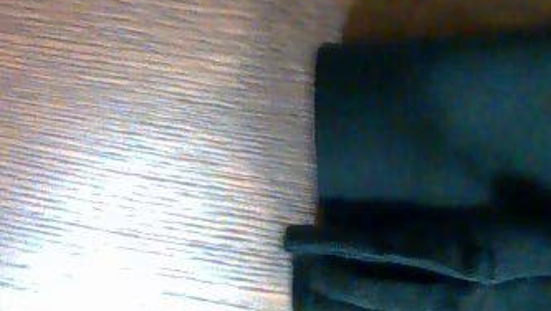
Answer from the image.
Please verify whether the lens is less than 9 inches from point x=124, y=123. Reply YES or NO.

YES.

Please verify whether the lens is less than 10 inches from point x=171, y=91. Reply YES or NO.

YES.

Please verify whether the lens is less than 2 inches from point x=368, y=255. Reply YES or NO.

NO.

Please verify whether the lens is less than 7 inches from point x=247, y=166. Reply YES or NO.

YES.

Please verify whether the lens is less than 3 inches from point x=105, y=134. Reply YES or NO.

NO.

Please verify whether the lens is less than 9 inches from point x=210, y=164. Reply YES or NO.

YES.

